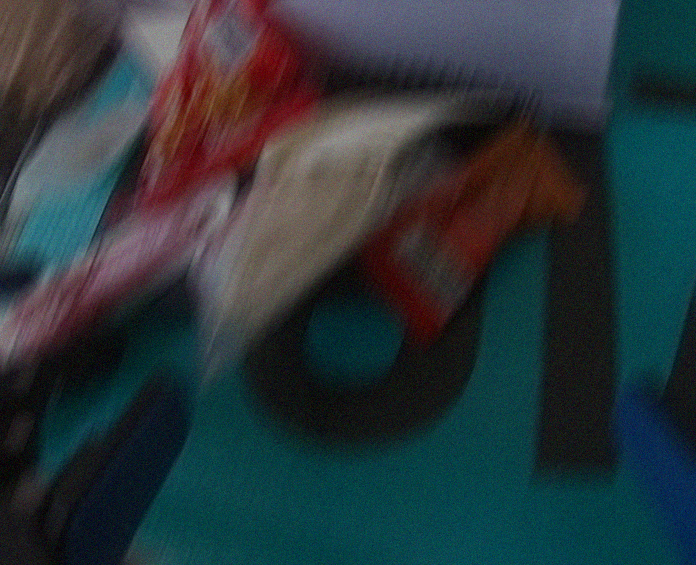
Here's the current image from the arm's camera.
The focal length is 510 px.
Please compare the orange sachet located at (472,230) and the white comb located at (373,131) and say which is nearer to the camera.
the white comb

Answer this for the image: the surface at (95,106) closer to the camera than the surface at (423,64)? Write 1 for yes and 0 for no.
0

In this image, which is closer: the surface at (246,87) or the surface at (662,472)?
the surface at (662,472)

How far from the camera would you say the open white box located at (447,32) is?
169 millimetres

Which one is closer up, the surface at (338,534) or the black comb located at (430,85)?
the surface at (338,534)

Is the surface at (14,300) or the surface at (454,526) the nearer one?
the surface at (454,526)

